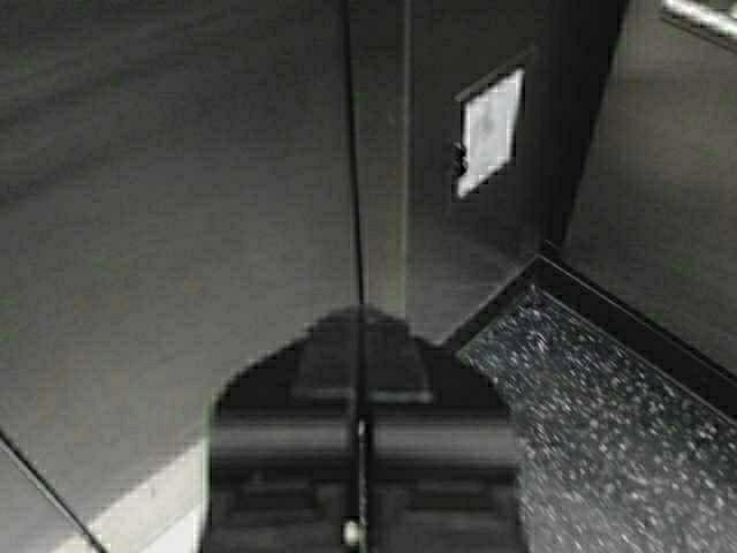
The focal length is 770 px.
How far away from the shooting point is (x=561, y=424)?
1.17 metres

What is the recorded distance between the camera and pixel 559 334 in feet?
4.17

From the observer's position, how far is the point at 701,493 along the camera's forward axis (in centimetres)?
108.4

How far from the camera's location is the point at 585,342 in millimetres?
1257

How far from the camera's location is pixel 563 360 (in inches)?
48.76

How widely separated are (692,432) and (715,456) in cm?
4.6

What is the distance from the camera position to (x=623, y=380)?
120.8cm

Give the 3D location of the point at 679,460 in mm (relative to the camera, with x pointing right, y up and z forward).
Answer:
(459, -235, 1119)

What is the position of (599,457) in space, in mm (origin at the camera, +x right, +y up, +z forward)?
(343, -233, 1129)

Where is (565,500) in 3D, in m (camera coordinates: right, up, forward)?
(0.283, -0.285, 1.087)

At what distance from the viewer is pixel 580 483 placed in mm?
1105

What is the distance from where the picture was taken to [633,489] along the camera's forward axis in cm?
109.5

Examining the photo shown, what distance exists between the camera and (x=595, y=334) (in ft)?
4.15
